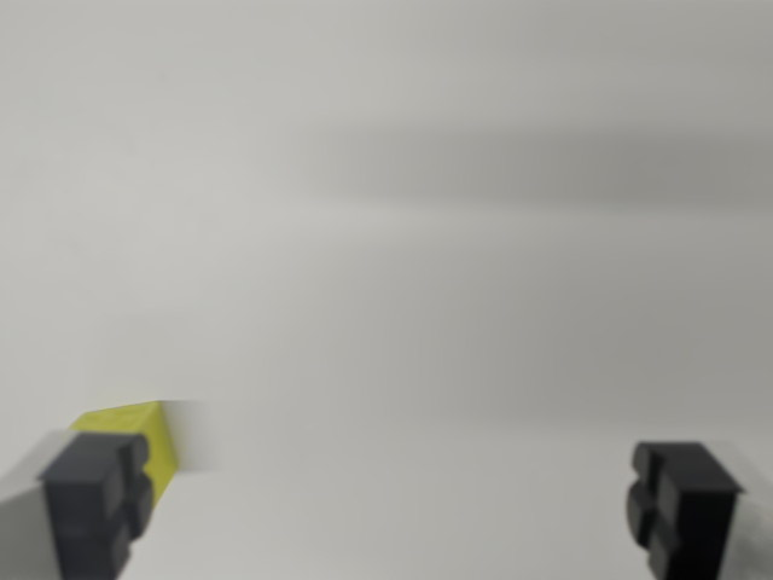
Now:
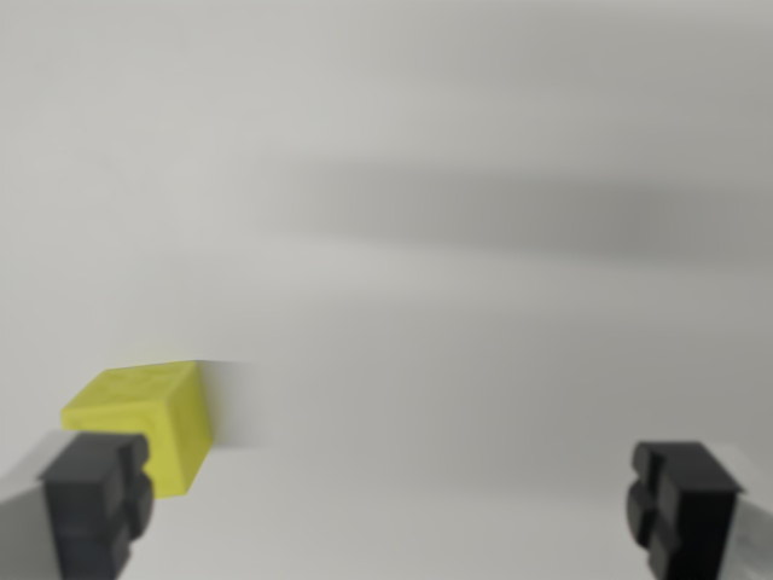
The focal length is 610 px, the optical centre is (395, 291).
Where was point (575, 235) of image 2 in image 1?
[463, 281]
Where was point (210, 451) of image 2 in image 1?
[174, 477]
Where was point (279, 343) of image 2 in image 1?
[227, 383]
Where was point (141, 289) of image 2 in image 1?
[111, 345]
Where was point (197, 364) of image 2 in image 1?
[159, 404]
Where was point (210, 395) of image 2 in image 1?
[173, 429]
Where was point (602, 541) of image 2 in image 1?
[511, 534]
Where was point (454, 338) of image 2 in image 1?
[372, 371]
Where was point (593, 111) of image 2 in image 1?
[468, 182]
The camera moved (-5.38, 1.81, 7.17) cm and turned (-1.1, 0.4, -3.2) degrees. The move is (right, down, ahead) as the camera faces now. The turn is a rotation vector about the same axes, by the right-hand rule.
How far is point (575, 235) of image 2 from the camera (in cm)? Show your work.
Match in image 1: (463, 281)
Lens distortion: small
Without the rotation = (463, 281) rotated by (1.1, -0.4, 3.2) degrees = (460, 273)
Shift in x = 460 - 575 = -115 px
Pixels from centre = 460 - 395 = 65 px
Depth = (focal length * move right - pixels from centre * move ahead) / shift = (610 * (-5.38) - 65 * 7.17) / (-115) = (-3281.8 - 466.05) / (-115) = -3747.85 / (-115) = 32.6 cm
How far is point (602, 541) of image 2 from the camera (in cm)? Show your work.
Match in image 1: (511, 534)
Lens distortion: small
Without the rotation = (511, 534) rotated by (1.1, -0.4, 3.2) degrees = (492, 526)
Shift in x = 492 - 602 = -110 px
Pixels from centre = 492 - 395 = 97 px
Depth = (focal length * move right - pixels from centre * move ahead) / shift = (610 * (-5.38) - 97 * 7.17) / (-110) = (-3281.8 - 695.49) / (-110) = -3977.29 / (-110) = 36.2 cm
